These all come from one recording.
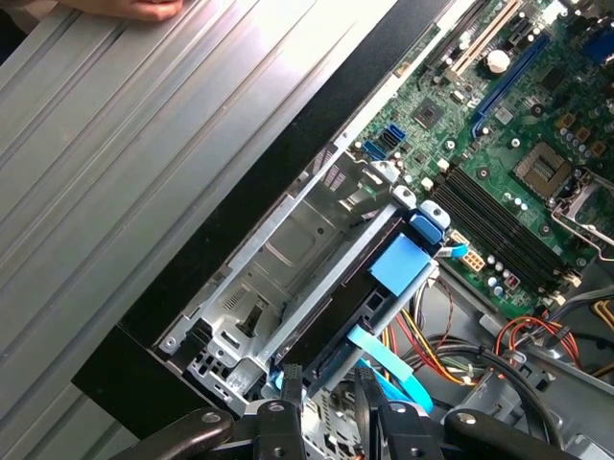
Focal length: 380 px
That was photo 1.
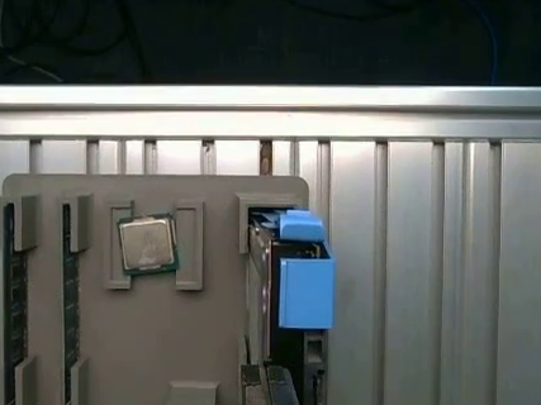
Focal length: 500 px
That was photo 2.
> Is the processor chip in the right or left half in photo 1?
right
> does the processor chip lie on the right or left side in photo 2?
left
